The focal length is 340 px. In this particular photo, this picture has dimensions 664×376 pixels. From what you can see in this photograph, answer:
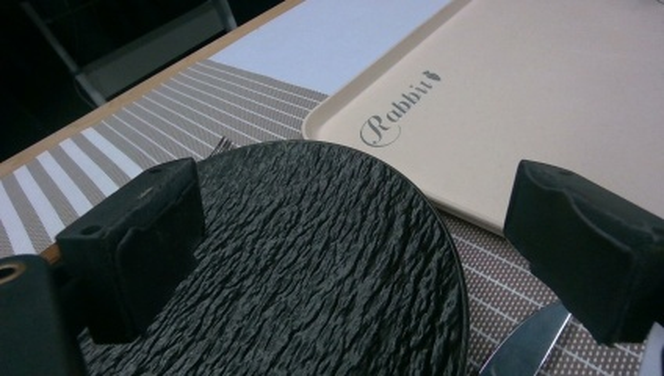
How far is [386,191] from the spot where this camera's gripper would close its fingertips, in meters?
0.068

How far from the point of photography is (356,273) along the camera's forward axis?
157 millimetres

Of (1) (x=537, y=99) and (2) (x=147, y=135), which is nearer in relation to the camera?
(1) (x=537, y=99)

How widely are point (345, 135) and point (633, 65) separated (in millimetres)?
206

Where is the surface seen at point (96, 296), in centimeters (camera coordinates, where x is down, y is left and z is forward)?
(2.1, 4.4, 6.4)

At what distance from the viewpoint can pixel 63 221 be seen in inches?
9.85

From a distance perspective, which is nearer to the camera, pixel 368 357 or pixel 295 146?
pixel 368 357

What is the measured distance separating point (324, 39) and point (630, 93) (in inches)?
11.20

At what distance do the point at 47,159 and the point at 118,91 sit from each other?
4.730 feet

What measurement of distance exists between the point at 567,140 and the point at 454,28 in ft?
0.612

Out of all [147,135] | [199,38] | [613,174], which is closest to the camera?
[613,174]

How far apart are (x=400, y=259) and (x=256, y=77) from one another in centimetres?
27.0

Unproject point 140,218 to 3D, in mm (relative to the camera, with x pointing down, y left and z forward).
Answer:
(6, 39, 69)

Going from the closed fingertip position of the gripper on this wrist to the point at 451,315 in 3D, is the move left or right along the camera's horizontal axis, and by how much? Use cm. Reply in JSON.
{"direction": "right", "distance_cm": 3.5}

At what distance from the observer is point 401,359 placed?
0.406 feet

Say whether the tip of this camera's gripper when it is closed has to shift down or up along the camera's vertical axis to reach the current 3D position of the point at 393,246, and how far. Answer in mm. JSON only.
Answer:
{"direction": "down", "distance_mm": 21}

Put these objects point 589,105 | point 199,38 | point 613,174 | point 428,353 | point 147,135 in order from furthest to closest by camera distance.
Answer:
point 199,38 > point 147,135 > point 589,105 > point 613,174 > point 428,353

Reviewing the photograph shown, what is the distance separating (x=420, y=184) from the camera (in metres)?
0.198

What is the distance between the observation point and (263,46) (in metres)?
0.415

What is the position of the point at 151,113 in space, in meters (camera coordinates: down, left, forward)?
(-0.075, 0.183, 0.345)

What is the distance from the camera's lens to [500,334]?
0.446 feet

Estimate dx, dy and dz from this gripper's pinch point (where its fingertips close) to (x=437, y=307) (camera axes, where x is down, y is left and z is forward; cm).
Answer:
(4.0, -3.1, 1.9)

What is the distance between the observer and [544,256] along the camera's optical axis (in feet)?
0.264

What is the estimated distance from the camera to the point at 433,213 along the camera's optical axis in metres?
0.159

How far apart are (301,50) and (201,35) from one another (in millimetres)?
1586

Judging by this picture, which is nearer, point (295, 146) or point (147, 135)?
point (295, 146)

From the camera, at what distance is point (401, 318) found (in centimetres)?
13.4
